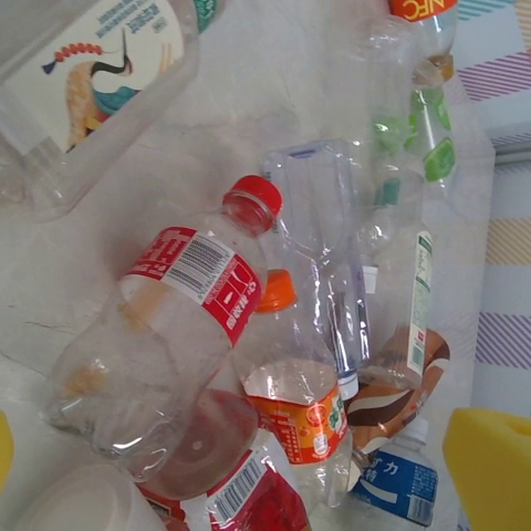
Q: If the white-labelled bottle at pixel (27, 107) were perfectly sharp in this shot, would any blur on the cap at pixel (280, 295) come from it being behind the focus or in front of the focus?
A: behind the focus
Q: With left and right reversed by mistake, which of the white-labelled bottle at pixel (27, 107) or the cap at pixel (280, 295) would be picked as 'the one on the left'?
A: the cap
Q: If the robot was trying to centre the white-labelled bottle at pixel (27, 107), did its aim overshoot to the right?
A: yes
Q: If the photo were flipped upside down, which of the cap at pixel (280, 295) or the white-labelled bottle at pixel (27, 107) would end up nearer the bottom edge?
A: the white-labelled bottle
